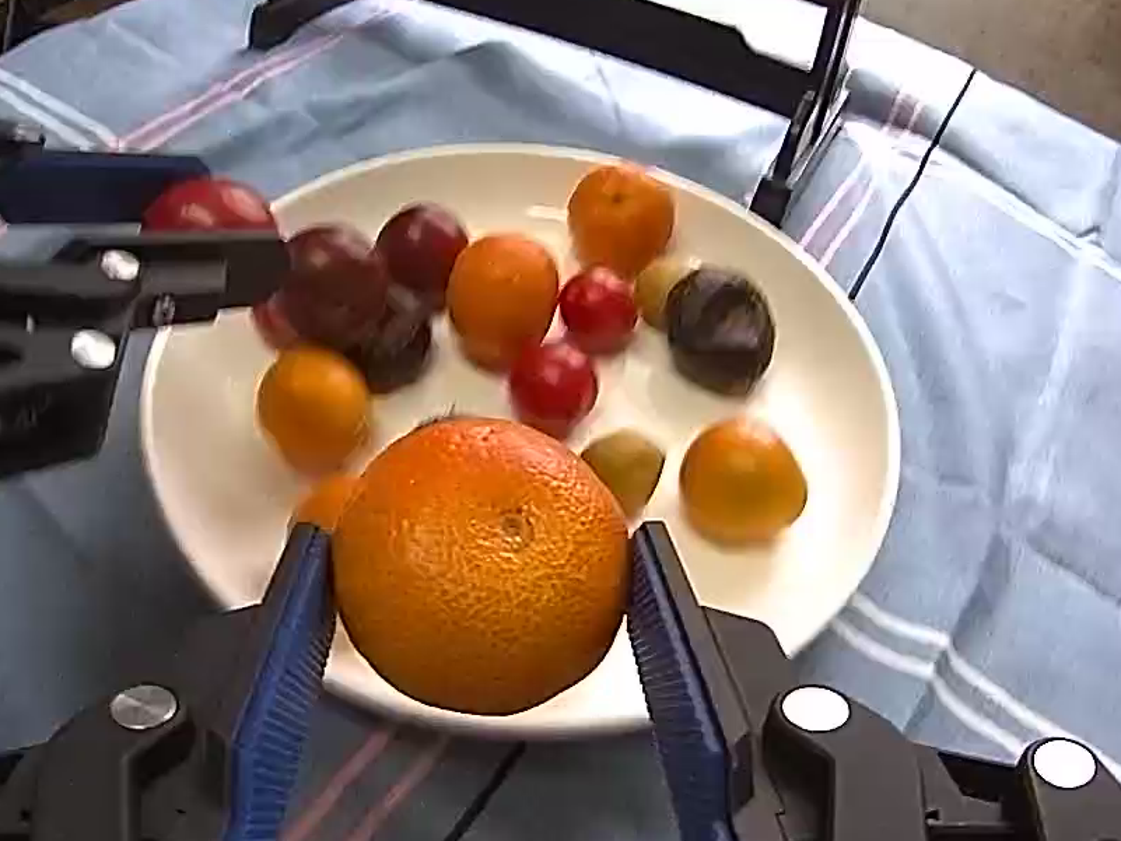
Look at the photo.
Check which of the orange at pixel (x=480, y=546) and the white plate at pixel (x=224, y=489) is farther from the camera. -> white plate
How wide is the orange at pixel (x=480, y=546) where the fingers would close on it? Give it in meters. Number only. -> 0.040
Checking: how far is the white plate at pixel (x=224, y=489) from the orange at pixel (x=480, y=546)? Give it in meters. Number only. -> 0.181
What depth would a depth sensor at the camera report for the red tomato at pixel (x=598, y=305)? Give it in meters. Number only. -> 0.311
